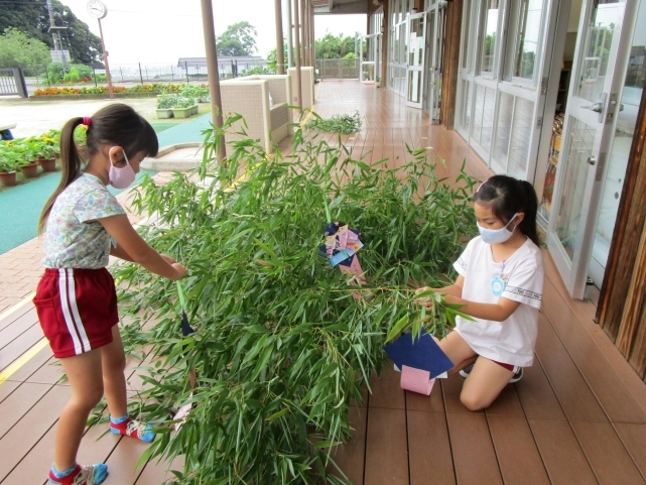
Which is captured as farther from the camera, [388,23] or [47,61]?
[47,61]

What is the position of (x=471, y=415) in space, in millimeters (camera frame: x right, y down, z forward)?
(542, 634, 1753)

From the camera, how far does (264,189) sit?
6.95 feet

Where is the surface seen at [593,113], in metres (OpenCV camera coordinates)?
(1.33, -0.64, 2.36)

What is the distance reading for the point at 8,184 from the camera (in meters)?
6.44

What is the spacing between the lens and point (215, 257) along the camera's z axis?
76.0 inches

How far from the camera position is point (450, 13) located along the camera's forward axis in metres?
7.14

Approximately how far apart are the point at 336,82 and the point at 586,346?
21.8m

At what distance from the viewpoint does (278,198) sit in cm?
229

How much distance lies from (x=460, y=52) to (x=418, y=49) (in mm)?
2421

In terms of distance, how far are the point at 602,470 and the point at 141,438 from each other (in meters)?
1.52

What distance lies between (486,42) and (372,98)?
7245mm

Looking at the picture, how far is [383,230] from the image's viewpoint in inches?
101

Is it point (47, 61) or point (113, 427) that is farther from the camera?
point (47, 61)

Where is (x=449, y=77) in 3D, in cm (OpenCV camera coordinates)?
(195, -254, 735)

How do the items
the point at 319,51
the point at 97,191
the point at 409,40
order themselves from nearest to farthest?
1. the point at 97,191
2. the point at 409,40
3. the point at 319,51

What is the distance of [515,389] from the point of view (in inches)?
73.9

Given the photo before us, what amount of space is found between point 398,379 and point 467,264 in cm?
55

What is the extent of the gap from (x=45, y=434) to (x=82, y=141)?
109cm

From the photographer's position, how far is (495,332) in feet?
5.78

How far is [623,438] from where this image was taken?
1.62 metres

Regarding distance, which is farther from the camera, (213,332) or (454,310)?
(213,332)

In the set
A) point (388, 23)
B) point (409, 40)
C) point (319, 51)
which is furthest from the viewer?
point (319, 51)
